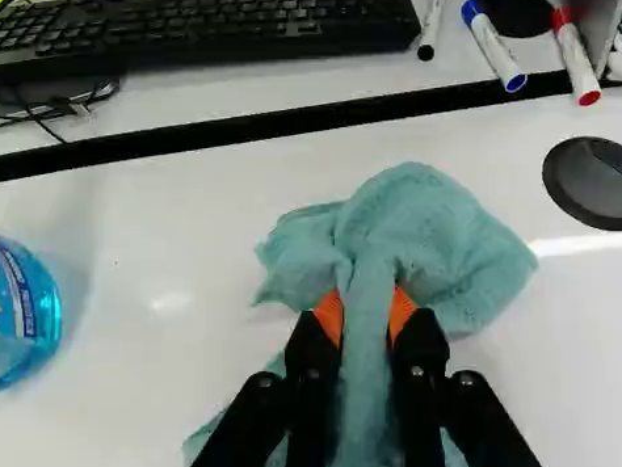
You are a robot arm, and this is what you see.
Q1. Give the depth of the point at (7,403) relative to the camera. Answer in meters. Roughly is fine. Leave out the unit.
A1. 0.22

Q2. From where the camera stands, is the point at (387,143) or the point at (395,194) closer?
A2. point at (395,194)

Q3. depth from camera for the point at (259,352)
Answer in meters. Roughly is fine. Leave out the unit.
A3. 0.21

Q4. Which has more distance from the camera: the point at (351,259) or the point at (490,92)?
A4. point at (490,92)

